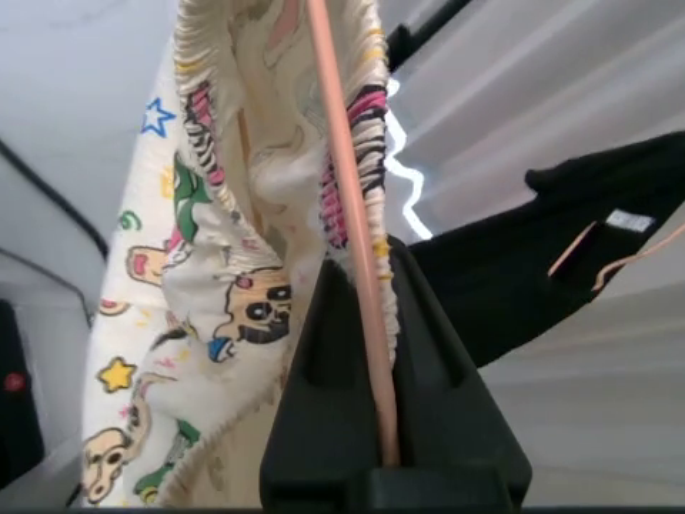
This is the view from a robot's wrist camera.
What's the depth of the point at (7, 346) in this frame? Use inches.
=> 27.4
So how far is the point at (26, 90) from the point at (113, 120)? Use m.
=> 0.190
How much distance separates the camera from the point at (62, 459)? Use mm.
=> 692
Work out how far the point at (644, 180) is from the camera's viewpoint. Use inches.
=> 17.8
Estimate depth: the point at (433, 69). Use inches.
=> 48.9
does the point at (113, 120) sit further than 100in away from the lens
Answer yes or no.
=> no
